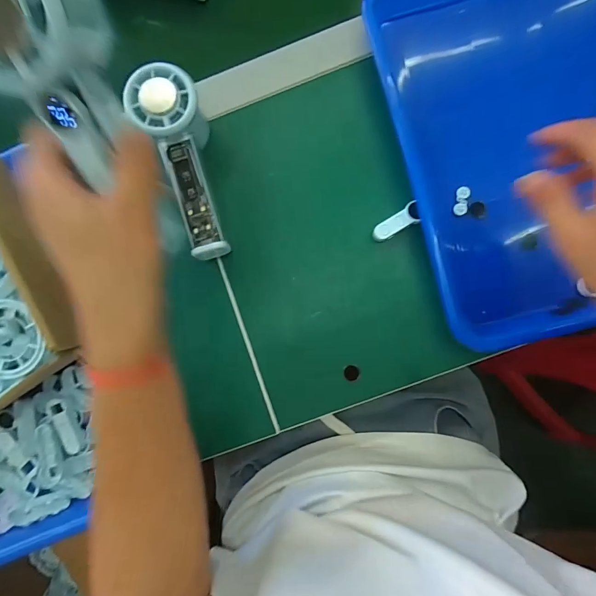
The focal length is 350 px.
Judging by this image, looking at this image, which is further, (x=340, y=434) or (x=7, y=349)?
(x=340, y=434)

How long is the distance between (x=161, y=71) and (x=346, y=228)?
0.20 m

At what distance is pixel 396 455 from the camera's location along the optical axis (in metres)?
0.36

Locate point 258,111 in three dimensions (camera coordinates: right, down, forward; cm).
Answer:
(-3.8, -17.8, 33.6)

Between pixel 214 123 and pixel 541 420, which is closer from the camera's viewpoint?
pixel 214 123

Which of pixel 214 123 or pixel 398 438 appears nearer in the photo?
pixel 214 123

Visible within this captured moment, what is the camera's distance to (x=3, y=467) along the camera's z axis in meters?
0.32

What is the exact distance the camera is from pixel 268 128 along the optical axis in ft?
1.10

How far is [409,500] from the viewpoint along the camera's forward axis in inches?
11.29

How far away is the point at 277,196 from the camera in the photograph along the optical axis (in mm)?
333

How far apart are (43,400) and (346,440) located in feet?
0.96

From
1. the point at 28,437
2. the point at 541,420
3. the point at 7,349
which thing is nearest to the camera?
the point at 7,349

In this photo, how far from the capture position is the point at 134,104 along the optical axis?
0.28 metres

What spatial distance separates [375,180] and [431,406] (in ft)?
0.81

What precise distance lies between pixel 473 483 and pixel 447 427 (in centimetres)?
6.3

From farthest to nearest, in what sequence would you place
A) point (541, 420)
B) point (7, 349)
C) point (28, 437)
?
point (541, 420) > point (28, 437) > point (7, 349)

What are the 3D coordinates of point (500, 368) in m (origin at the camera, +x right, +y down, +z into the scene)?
(0.521, 0.181, 0.911)

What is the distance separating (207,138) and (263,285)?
0.485 feet

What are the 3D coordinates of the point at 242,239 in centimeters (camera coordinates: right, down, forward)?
(-5.2, -5.4, 32.6)

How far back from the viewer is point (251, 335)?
32.3cm

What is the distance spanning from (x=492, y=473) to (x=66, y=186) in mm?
410

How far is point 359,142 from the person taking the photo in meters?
0.34

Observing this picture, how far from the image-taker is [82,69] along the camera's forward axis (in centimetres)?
17.6
